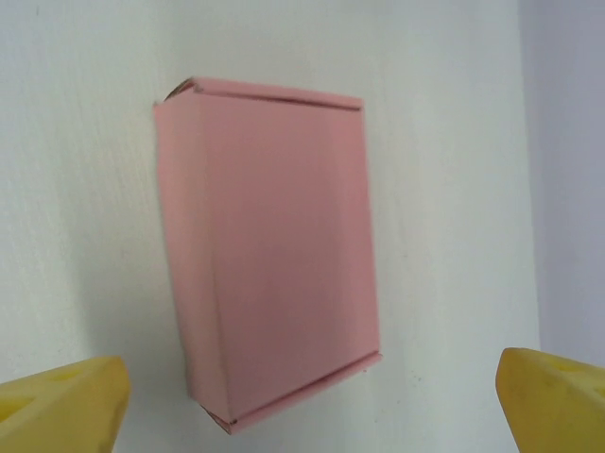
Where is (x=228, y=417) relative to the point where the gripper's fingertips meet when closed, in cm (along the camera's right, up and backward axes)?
(-3.3, -4.5, -6.1)

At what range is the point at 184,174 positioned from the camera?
0.158 m

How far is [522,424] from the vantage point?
8.4 centimetres

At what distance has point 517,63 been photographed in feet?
1.379

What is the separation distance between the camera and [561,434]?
0.072 metres

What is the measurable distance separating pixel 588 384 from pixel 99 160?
18.1 cm

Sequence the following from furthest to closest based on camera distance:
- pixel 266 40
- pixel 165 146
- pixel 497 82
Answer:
pixel 497 82 > pixel 266 40 > pixel 165 146

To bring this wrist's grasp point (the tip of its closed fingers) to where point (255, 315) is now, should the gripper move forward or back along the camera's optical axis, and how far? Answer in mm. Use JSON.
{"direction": "forward", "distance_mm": 66}

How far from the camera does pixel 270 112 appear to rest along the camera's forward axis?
16.2cm

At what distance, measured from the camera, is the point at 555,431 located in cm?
7.4

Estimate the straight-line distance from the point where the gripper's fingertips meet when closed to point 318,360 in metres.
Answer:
0.095

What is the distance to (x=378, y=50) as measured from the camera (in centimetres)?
27.2

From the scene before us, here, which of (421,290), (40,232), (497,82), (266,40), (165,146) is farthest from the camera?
(497,82)

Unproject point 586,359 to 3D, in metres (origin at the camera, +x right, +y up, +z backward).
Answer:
(0.351, -0.166, -0.455)

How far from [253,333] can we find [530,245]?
1.359 feet

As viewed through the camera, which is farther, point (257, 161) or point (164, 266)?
point (164, 266)

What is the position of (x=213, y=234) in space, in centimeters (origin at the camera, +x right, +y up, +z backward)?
(-3.6, -0.3, -14.7)

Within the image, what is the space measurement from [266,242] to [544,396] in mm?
112

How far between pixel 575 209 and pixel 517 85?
6.53 inches

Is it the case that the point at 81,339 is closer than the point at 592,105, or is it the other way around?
the point at 81,339

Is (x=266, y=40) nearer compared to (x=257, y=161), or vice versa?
(x=257, y=161)

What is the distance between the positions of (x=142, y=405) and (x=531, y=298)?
0.452 meters

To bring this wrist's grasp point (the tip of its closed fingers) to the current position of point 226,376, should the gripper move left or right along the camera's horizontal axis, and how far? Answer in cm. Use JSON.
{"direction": "left", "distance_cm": 3.3}

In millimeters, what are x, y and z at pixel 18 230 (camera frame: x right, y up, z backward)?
(-112, -2, -144)

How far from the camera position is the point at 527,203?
0.441 metres

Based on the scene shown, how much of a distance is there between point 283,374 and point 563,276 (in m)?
0.449

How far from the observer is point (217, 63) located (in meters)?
0.194
